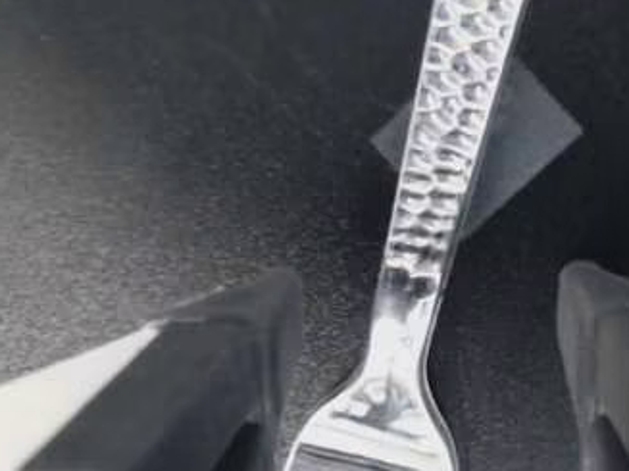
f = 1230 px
Estimate the distance from the camera to the fork at (449, 173). Give it in mm. A rough figure will do.
Answer: 165 mm
Straight-line distance, point (52, 43) to the fork at (449, 173) in mm? A rough figure will do.
Answer: 58 mm
What distance separates point (93, 139) from point (397, 56) in mm? A rough figure will do.
Answer: 45 mm
What's the camera's distance to point (433, 179) in mm? A rough figure will do.
Answer: 166 mm
Is distance camera to point (564, 214) smaller than 300 mm? Reply YES or NO.
Answer: YES
How far is point (628, 243) to point (433, 179) in mm? A rough figure will do.
Answer: 27 mm
What's the camera depth reading for point (52, 43) in mm? A rough figure will do.
Answer: 175 mm
what is distance of point (547, 431) to the camera
Give it in mm. A rough figure will do.
Answer: 172 mm
